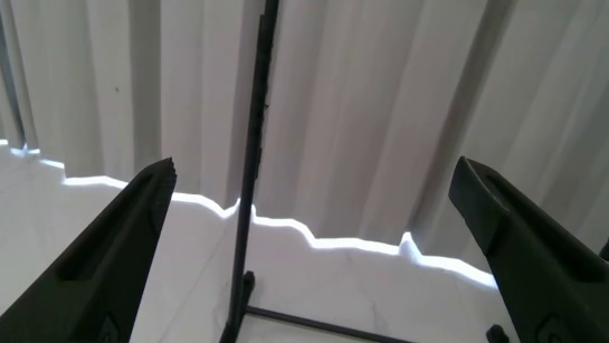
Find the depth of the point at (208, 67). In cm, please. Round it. about 109 cm
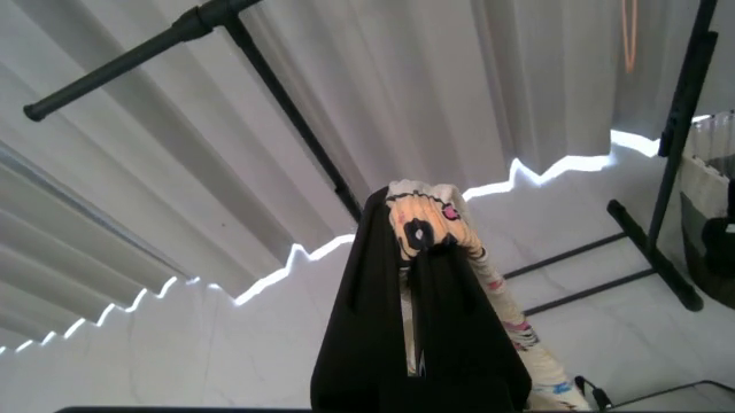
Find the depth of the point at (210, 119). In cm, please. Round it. about 113 cm
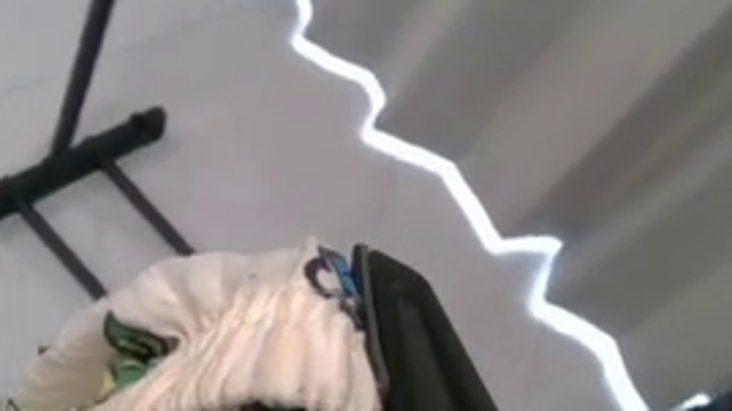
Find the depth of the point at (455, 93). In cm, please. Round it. about 128 cm
